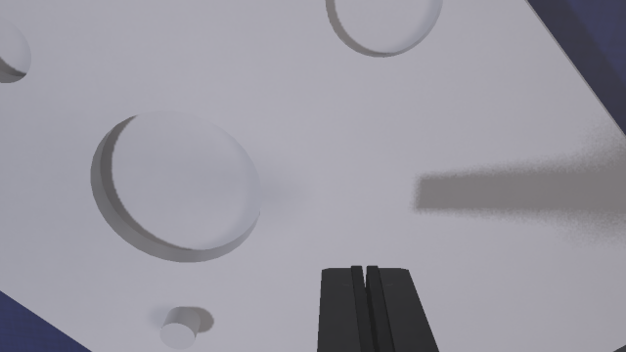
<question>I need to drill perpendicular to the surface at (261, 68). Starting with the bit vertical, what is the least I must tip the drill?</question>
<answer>approximately 0°</answer>
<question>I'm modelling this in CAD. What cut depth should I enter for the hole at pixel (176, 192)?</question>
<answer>approximately 0.6 cm</answer>
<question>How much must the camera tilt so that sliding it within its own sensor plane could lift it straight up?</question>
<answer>approximately 64°</answer>
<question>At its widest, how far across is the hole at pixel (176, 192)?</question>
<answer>approximately 4.5 cm</answer>
